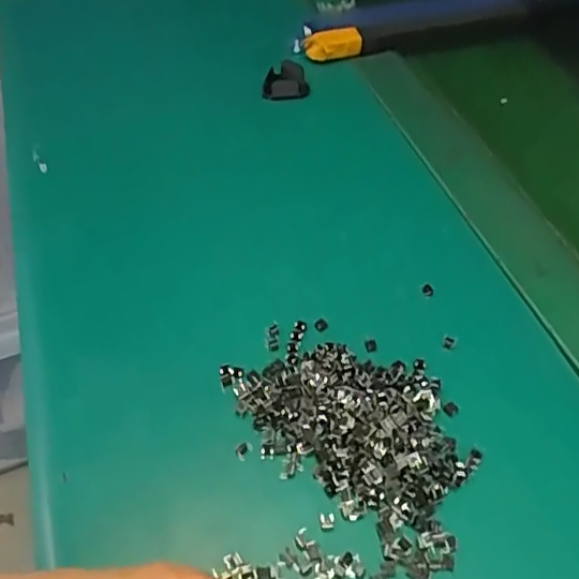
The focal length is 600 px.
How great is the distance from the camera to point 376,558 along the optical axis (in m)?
0.281

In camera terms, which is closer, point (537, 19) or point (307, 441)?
point (307, 441)

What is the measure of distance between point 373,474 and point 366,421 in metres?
0.026

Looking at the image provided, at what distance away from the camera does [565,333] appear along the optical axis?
0.360 meters

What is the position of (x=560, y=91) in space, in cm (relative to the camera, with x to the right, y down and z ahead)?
(25.9, -18.9, 57.4)

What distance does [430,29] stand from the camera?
0.585 metres

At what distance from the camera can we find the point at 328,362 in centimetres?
33.6

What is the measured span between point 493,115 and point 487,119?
12 mm

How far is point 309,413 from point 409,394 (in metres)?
0.056

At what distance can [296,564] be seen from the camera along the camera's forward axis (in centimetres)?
27.8

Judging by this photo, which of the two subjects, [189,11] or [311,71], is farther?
[189,11]

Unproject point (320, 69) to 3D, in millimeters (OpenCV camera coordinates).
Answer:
(28, -202, 550)

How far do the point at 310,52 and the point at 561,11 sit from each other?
0.953 ft

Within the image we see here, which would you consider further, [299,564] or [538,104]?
[538,104]

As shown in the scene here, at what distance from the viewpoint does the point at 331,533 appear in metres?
0.288

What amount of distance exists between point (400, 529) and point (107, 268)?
679mm

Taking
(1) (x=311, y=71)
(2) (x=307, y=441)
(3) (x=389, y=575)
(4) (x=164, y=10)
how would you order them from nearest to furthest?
1. (3) (x=389, y=575)
2. (2) (x=307, y=441)
3. (1) (x=311, y=71)
4. (4) (x=164, y=10)

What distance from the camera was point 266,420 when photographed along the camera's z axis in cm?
32.0

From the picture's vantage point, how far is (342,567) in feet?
0.909

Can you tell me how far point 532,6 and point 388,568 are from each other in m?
0.561

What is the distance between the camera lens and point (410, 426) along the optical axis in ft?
1.026

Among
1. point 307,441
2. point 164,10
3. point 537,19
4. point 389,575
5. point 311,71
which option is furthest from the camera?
point 164,10

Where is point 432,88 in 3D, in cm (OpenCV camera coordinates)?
(12.6, -17.7, 53.0)
